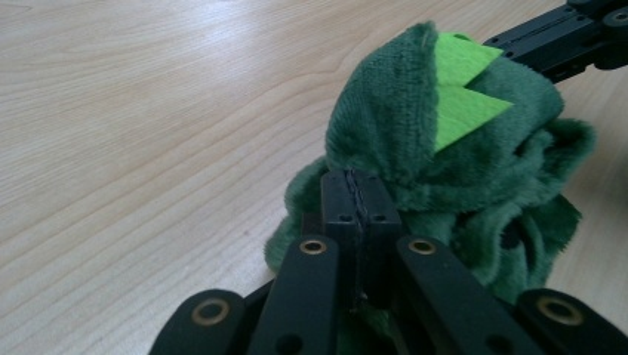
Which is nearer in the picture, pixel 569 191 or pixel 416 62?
pixel 416 62

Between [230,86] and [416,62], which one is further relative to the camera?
[230,86]

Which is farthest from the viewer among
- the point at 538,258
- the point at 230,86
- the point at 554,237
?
the point at 230,86

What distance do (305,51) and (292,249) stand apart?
0.205 meters

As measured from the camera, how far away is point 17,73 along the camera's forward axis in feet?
0.615

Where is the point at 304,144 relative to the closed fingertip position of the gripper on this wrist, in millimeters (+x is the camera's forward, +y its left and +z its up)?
(86, 16, 28)

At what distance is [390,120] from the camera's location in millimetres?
95

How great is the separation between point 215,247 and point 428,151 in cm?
11.1

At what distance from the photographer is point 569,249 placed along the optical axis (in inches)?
7.77

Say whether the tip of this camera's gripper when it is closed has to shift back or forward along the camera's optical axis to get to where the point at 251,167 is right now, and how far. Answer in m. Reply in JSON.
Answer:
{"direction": "forward", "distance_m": 0.071}

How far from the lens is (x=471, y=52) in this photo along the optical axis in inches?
4.13

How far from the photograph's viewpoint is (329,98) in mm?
223

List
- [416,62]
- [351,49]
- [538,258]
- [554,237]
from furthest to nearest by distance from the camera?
[351,49], [554,237], [538,258], [416,62]

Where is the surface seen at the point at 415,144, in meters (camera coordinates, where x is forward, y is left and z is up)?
(0.096, -0.030, 0.010)

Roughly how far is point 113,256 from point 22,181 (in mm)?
62

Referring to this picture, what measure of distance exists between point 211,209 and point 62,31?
16.4 cm

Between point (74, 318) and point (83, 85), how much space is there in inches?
5.31

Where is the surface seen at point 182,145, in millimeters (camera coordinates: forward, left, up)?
(184, 75, 18)

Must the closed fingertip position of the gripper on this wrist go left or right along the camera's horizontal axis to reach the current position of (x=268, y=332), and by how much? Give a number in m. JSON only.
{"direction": "left", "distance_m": 0.017}

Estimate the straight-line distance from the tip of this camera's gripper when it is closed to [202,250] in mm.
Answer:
82

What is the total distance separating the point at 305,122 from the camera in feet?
0.684

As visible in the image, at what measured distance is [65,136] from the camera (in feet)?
0.568

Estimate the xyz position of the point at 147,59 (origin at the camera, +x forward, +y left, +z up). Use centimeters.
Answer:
(21.1, 11.0, 7.8)

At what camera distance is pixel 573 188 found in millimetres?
224

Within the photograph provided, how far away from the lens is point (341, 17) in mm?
273

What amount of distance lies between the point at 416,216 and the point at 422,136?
1.03 inches

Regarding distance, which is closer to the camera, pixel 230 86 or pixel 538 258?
pixel 538 258
